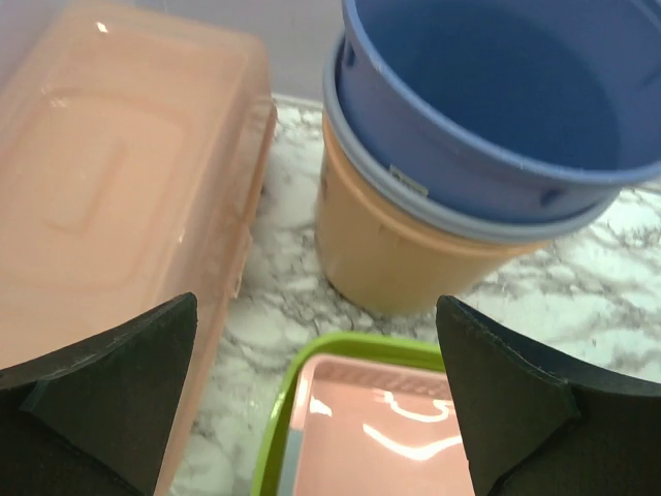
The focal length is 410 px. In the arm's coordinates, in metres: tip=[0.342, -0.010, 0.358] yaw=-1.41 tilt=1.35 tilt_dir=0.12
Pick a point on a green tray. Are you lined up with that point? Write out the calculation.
Green tray: at (354, 345)
Going straight down, the gripper lands at: (280, 398)
Offset right in the picture ≈ 0.073 m
Offset up in the picture ≈ 0.053 m
Picture right, in the arm's axes = (cos(yaw), sin(yaw)) = (cos(-1.41), sin(-1.41)) = (0.160, -0.987)
Picture up, in the arm's axes = (-sin(yaw), cos(yaw)) = (0.987, 0.160)
Move = offset right × picture right + offset up × picture up = 0.073 × (0.160, -0.987) + 0.053 × (0.987, 0.160) = (0.064, -0.064) m
Target = tip + move = (0.342, -0.010) + (0.064, -0.064) = (0.406, -0.074) m
Length of the move = √(0.064² + (-0.064)²) = 0.091 m
Lined up (within 0.02 m)? 0.091 ≥ 0.02, so no
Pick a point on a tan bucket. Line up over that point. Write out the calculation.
Tan bucket: at (388, 262)
Going straight down, the gripper lands at: (280, 398)
Offset right in the picture ≈ 0.084 m
Offset up in the picture ≈ 0.101 m
Picture right, in the arm's axes = (cos(yaw), sin(yaw)) = (cos(-1.41), sin(-1.41)) = (0.160, -0.987)
Picture up, in the arm's axes = (-sin(yaw), cos(yaw)) = (0.987, 0.160)
Move = offset right × picture right + offset up × picture up = 0.084 × (0.160, -0.987) + 0.101 × (0.987, 0.160) = (0.113, -0.067) m
Target = tip + move = (0.342, -0.010) + (0.113, -0.067) = (0.455, -0.077) m
Length of the move = √(0.113² + (-0.067)²) = 0.131 m
Lined up already (within 0.02 m)? 0.131 ≥ 0.02, so no
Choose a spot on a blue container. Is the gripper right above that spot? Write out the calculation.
Blue container: at (512, 111)
Going straight down, the gripper lands at: (280, 398)
Offset right in the picture ≈ 0.207 m
Offset up in the picture ≈ 0.253 m
Picture right, in the arm's axes = (cos(yaw), sin(yaw)) = (cos(-1.41), sin(-1.41)) = (0.160, -0.987)
Picture up, in the arm's axes = (-sin(yaw), cos(yaw)) = (0.987, 0.160)
Move = offset right × picture right + offset up × picture up = 0.207 × (0.160, -0.987) + 0.253 × (0.987, 0.160) = (0.283, -0.164) m
Target = tip + move = (0.342, -0.010) + (0.283, -0.164) = (0.625, -0.174) m
Length of the move = √(0.283² + (-0.164)²) = 0.327 m
Lined up (within 0.02 m)? 0.327 ≥ 0.02, so no
